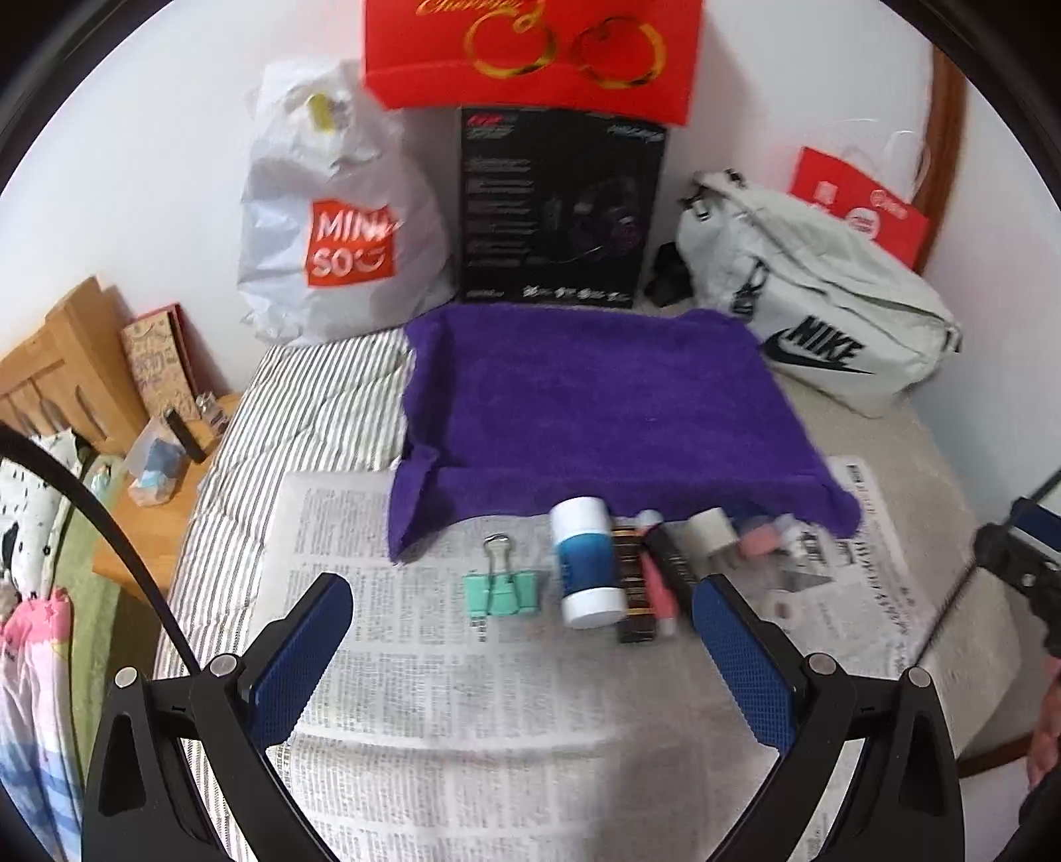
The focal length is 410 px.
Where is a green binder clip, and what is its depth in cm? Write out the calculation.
Location: (499, 594)
Edge pixels: (464, 579), (533, 571)
Span in pixels = sqrt((533 - 464)**2 + (579 - 571)**2) = 69 px
Actual span ~ 4.3 cm
Depth = focal length * actual span / span in pixels = 410 * 4.3 / 69 = 25.6 cm
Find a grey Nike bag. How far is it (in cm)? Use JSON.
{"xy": [837, 315], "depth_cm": 32.6}
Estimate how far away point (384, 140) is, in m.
0.241
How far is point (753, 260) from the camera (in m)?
0.341
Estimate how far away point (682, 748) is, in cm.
17.7
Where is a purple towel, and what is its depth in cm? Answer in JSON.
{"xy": [532, 408], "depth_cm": 34.0}
